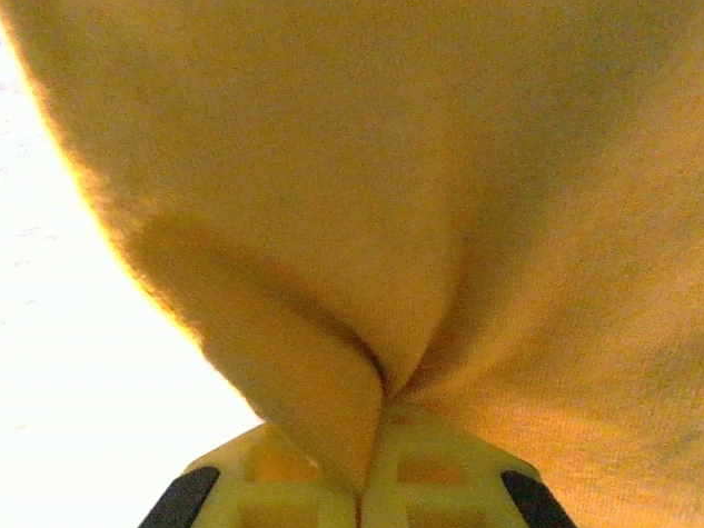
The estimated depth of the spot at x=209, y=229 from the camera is 9 centimeters.
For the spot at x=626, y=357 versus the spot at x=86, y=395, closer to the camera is the spot at x=626, y=357.
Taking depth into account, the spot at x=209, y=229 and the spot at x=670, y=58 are 9 centimeters apart.
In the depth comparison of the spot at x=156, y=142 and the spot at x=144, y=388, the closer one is the spot at x=156, y=142.
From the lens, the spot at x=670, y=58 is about 7 centimeters away.
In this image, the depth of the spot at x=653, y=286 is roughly 9 centimeters.
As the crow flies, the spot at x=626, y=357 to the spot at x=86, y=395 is 15 centimeters.
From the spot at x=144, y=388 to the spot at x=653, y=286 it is 13 centimeters.
